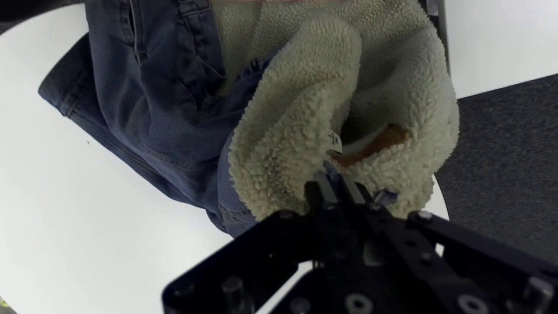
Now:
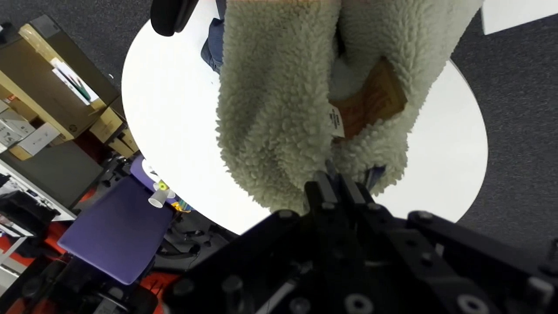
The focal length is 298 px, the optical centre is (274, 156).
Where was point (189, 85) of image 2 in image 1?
[51, 142]
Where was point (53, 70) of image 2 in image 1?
out of view
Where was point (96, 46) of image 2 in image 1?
out of view
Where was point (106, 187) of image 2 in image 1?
out of view
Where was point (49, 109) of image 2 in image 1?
out of view
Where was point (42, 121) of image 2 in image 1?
out of view
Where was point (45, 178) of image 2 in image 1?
out of view
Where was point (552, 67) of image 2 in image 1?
[466, 164]
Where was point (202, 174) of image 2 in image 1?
[63, 280]
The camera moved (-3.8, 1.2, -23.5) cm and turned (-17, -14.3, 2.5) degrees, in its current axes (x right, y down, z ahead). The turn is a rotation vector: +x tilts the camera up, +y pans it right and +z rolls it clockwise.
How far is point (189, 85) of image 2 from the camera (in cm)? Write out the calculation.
In image 1: (51, 142)
Lens distortion: small
Without the rotation = (51, 142) rotated by (17, 14.3, -2.5) degrees = (141, 65)
Disparity in x = 141 - 189 = -48 px
Pixels from centre = 141 - 274 = -133 px
Depth = (focal length · move right - pixels from centre · move ahead) / disparity = (298 · (-3.8) - (-133) · (-23.5)) / (-48) = (-1132.4 - 3125.5) / (-48) = -4257.9 / (-48) = 88.7 cm
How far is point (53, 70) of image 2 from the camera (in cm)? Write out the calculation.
In image 1: out of view, so can't triangulate
Depth by eye ≈ 191.8 cm
